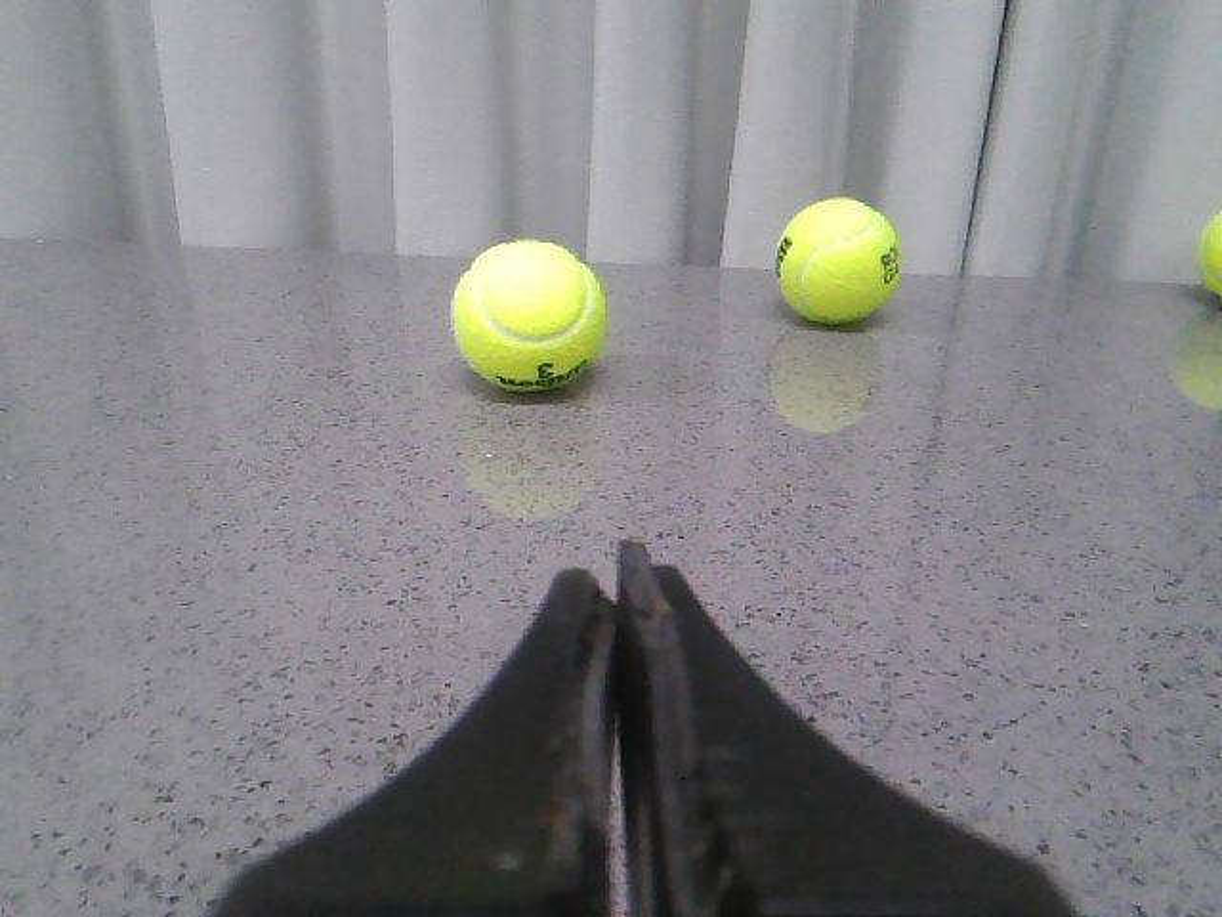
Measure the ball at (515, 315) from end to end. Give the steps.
Real size ≈ 6.2 cm
Edge pixels: (451, 315), (604, 315)
Size in pixels = 604 - 451 = 153 px
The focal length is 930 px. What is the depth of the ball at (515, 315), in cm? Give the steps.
Depth = focal length · real size / size in pixels = 930 · 6.2 / 153 = 37.7 cm
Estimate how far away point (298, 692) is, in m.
0.226
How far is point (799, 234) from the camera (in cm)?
48.7
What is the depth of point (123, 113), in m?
0.611
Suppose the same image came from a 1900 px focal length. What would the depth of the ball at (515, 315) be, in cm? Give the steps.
Depth = focal length · real size / size in pixels = 1900 · 6.2 / 153 = 77.0 cm
